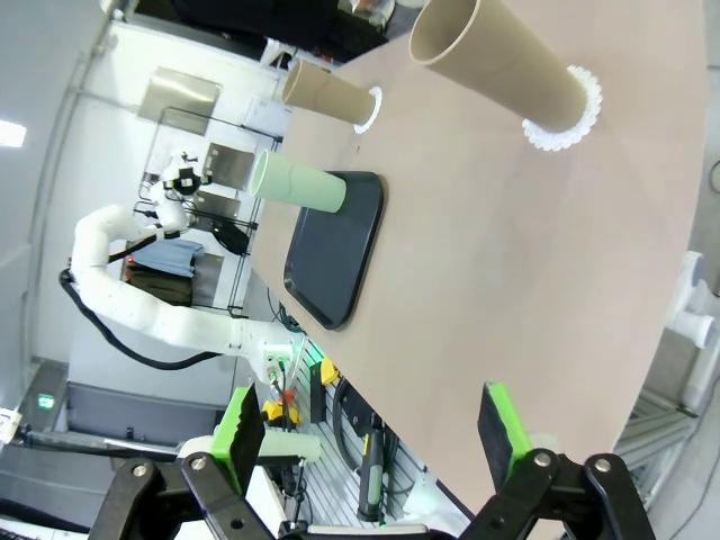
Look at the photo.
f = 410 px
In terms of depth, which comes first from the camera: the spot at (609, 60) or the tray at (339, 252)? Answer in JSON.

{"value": "spot at (609, 60)"}

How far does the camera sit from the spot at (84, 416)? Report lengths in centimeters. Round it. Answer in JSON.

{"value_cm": 395}

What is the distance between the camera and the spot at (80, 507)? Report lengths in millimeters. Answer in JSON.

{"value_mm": 2405}

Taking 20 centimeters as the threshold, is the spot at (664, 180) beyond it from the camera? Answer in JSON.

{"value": true}

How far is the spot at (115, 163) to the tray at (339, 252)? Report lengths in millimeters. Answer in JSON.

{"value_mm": 4044}

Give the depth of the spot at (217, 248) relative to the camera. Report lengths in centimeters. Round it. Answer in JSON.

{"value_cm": 435}

